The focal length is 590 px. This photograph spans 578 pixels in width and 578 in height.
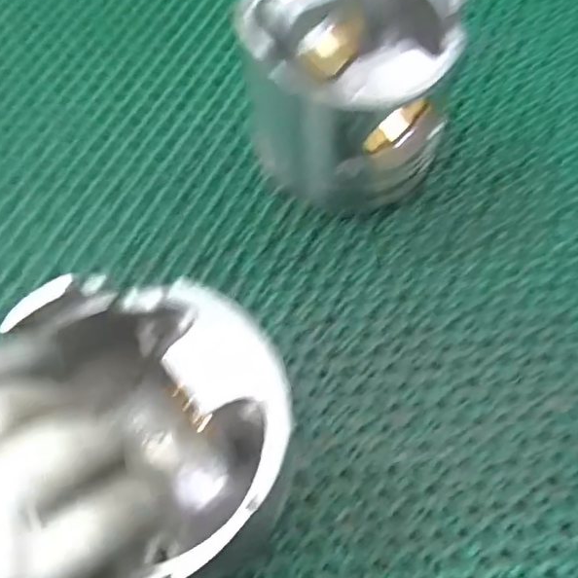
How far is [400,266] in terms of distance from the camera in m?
0.33

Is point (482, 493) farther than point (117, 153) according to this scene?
No

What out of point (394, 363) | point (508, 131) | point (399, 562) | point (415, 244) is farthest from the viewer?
point (508, 131)

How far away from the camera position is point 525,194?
0.35m

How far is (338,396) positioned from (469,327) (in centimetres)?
8.2

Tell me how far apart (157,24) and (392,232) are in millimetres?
238

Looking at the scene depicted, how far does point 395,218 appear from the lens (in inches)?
13.74

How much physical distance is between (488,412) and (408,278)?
8.5cm

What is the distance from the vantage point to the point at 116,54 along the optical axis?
16.53 inches

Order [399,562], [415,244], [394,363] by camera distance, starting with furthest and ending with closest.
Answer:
1. [415,244]
2. [394,363]
3. [399,562]

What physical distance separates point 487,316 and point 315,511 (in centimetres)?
13.9

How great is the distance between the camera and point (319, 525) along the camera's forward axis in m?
0.28

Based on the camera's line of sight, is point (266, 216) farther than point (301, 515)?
Yes

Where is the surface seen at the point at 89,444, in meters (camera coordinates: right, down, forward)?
(-0.063, 0.049, 0.186)

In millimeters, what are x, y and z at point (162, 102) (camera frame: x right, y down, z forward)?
(-83, -123, 400)

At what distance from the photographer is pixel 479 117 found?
0.38 m

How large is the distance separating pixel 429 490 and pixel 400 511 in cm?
1.7

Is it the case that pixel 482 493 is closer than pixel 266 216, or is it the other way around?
pixel 482 493

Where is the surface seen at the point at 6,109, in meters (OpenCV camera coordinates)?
(-0.186, -0.118, 0.404)

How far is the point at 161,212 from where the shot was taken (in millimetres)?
361

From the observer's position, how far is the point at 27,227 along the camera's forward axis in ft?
1.18

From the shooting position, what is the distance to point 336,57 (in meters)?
0.35

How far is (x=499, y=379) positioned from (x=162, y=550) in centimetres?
18.4
